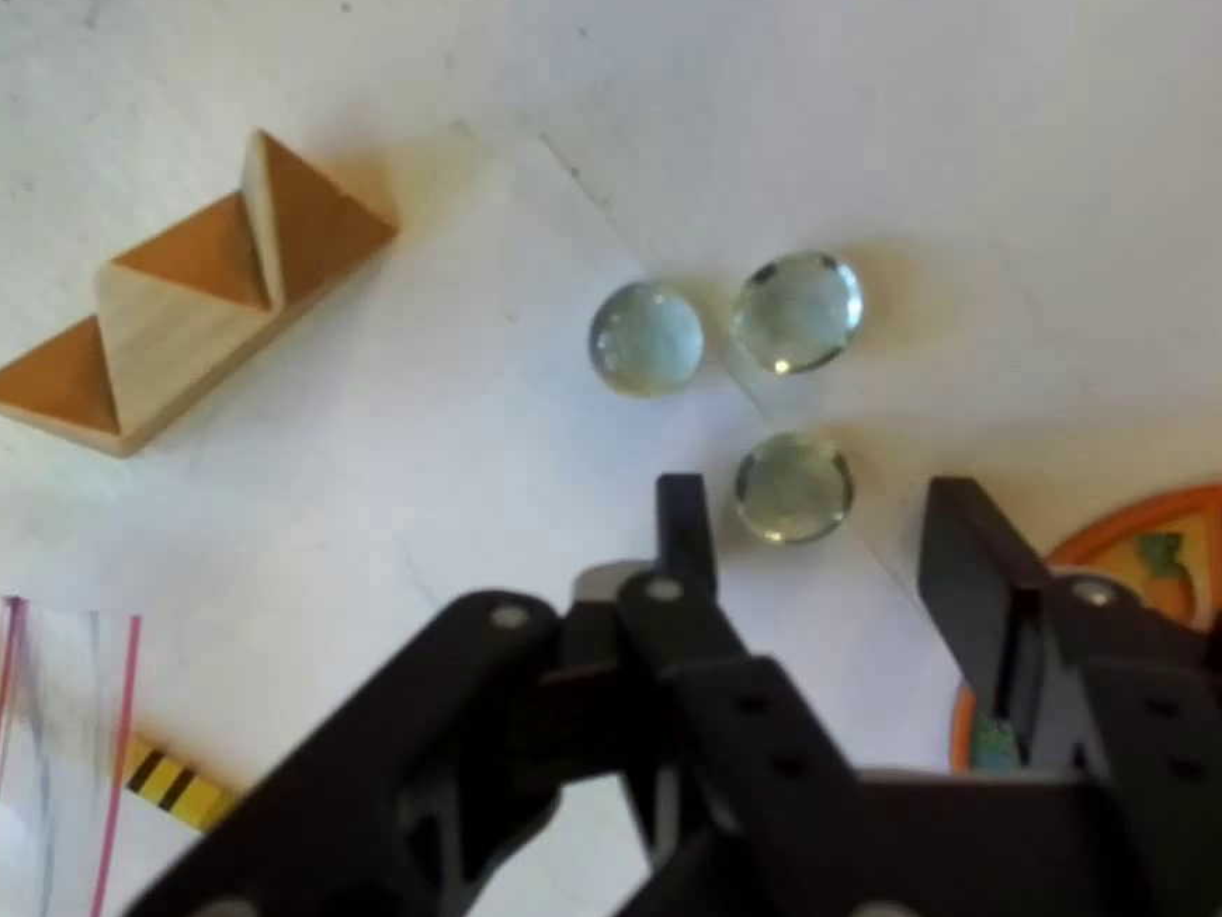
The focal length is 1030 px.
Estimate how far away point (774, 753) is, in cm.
9.0
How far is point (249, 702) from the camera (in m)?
0.190
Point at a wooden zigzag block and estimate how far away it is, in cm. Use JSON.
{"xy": [207, 289], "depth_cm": 14.7}
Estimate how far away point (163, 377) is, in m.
0.151
